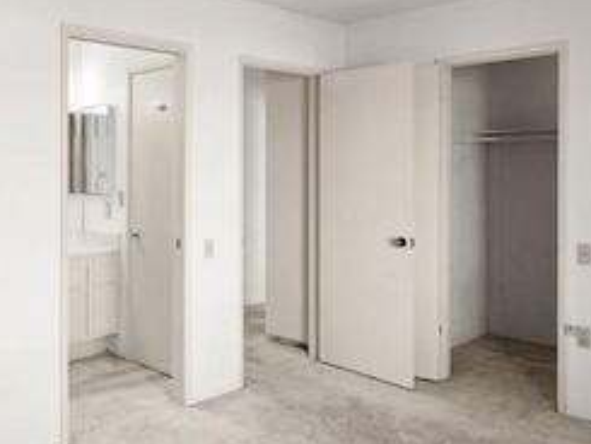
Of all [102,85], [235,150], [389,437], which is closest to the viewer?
[389,437]

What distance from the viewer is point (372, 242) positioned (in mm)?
4360

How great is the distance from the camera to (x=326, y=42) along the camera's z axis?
15.5ft

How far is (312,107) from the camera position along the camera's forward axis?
4777mm

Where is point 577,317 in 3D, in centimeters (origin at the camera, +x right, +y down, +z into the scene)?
(161, 54, 378)

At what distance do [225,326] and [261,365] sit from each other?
28.0 inches

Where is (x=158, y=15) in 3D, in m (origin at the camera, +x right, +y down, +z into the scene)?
(-0.80, -1.19, 3.54)

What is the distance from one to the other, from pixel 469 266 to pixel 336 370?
159cm

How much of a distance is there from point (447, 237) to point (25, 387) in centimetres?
277

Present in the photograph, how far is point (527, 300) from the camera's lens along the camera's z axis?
552 centimetres

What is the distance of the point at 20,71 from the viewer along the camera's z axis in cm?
297

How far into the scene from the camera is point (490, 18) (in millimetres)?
4009

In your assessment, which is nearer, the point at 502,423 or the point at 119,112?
the point at 502,423

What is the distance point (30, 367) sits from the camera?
3.08 m

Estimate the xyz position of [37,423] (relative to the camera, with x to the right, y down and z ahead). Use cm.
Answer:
(-129, 99, 312)

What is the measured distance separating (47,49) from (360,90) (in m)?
2.13

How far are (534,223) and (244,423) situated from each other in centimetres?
314

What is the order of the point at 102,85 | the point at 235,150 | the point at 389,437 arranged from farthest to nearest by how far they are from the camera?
1. the point at 102,85
2. the point at 235,150
3. the point at 389,437

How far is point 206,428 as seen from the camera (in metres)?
3.51

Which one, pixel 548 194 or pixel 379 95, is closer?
pixel 379 95

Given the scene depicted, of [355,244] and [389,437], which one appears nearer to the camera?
[389,437]

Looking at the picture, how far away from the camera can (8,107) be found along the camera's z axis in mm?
2940

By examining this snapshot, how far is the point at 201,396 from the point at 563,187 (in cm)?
248
